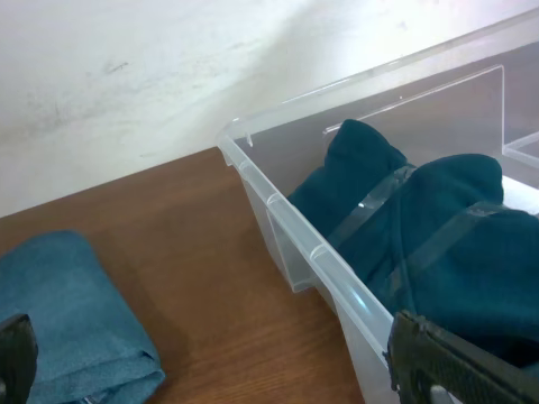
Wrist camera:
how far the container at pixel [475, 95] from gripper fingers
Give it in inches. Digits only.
14.6
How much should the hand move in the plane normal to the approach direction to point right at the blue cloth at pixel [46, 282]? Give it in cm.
left: 15.4, then down: 13.9
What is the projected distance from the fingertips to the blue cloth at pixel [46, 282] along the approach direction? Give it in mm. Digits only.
195
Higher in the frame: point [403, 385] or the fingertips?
the fingertips
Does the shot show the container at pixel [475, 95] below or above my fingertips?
above
